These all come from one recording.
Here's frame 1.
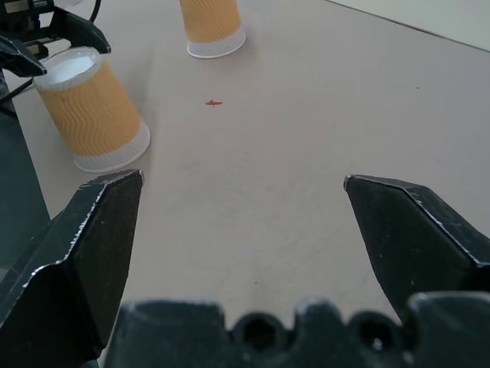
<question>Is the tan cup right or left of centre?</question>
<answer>left</answer>
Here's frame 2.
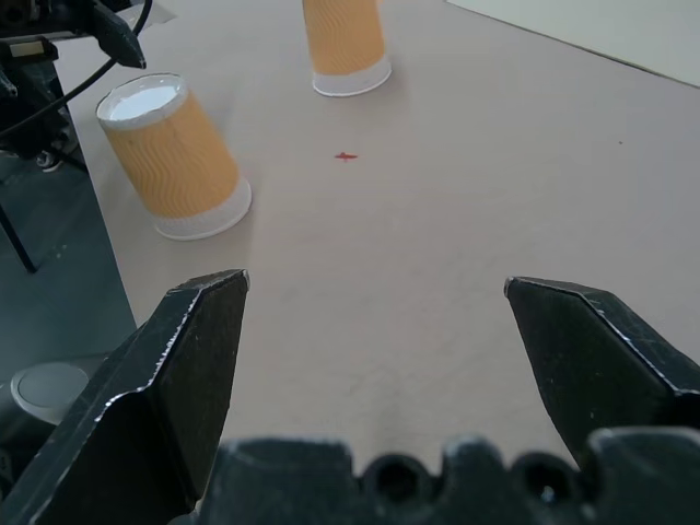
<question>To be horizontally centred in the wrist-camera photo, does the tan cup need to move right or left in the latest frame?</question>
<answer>right</answer>
